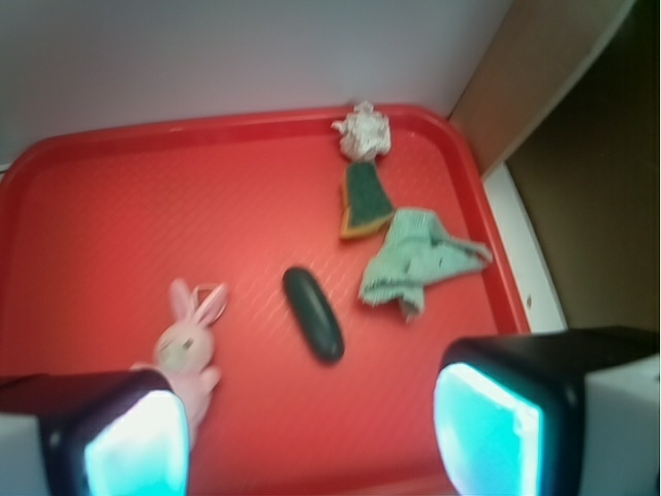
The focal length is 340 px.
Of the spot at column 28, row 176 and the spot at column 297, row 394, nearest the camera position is the spot at column 297, row 394.
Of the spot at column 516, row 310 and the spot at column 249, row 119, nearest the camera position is the spot at column 516, row 310.
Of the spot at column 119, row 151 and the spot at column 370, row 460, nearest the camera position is the spot at column 370, row 460.
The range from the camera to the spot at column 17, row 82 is 23.1 centimetres.
